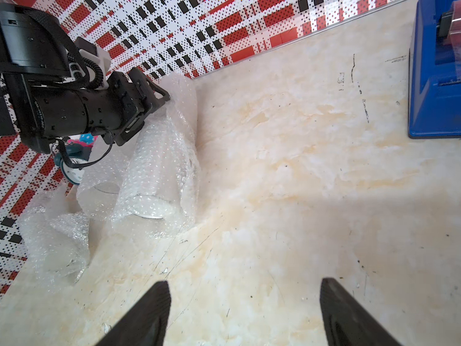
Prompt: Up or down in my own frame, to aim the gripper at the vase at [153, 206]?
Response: down

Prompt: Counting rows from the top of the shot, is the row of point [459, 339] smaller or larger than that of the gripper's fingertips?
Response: larger

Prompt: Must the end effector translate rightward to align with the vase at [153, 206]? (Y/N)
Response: N

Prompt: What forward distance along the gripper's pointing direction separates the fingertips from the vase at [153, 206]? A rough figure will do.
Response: 16 centimeters

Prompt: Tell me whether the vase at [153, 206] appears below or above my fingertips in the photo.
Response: above

